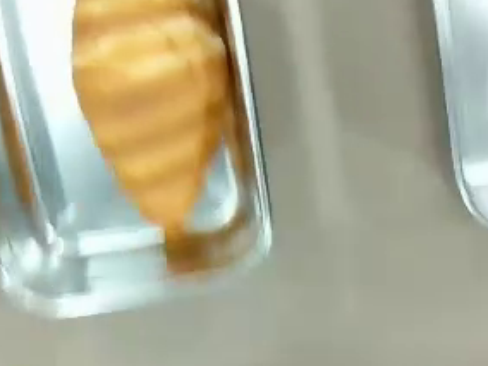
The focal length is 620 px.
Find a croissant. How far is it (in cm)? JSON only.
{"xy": [150, 64], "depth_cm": 25.1}
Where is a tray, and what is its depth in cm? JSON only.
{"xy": [71, 244], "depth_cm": 31.7}
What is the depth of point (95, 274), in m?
0.291
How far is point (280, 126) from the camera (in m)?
0.311
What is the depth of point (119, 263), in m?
0.299
